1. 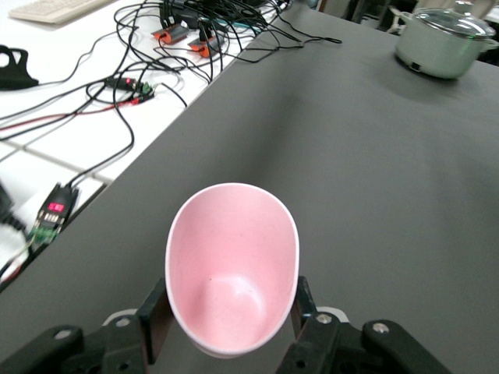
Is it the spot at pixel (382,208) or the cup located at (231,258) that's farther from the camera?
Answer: The spot at pixel (382,208).
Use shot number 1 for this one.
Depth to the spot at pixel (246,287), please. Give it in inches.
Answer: About 7.7 inches.
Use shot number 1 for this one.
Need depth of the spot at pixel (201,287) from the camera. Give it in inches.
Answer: About 7.5 inches.
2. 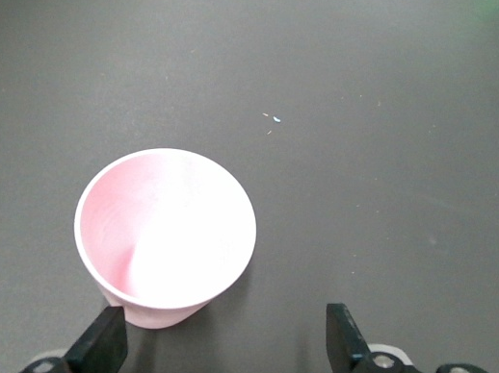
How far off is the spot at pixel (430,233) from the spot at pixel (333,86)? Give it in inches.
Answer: About 6.7 inches.
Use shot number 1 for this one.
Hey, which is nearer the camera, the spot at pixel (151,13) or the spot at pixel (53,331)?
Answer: The spot at pixel (53,331).
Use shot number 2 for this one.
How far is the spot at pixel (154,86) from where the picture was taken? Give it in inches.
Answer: About 12.2 inches.
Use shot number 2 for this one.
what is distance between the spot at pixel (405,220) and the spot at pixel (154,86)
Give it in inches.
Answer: About 9.2 inches.
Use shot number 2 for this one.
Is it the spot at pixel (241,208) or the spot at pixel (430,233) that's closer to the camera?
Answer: The spot at pixel (241,208).
